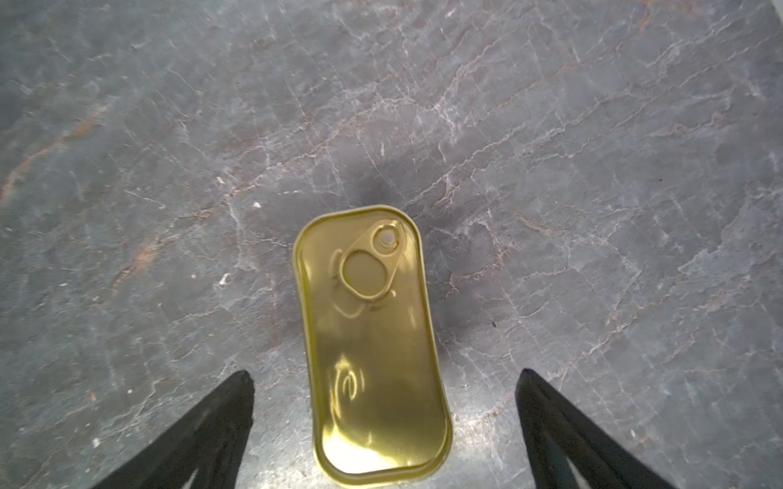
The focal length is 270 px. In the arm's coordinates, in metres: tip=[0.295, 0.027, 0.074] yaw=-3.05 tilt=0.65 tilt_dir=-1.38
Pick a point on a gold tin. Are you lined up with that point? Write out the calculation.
Gold tin: at (381, 421)
Where the gripper would land if lowered straight down: (385, 373)
Gap right in the picture ≈ -0.002 m
Gap up in the picture ≈ -0.017 m
Picture right, in the arm's axes = (cos(yaw), sin(yaw)) = (cos(-3.05), sin(-3.05)) = (-0.996, -0.091)
Picture up, in the arm's axes = (-sin(yaw), cos(yaw)) = (0.091, -0.996)
Move = gap right * picture right + gap up * picture up = -0.002 * (-0.996, -0.091) + (-0.017) * (0.091, -0.996) = (0.000, 0.017) m
New position = tip + move = (0.295, 0.027) + (0.000, 0.017) = (0.295, 0.044) m
Distance to move = sqrt(0.000^2 + 0.017^2) = 0.017 m
Lined up (within 0.02 m)? 0.017 < 0.02, so yes
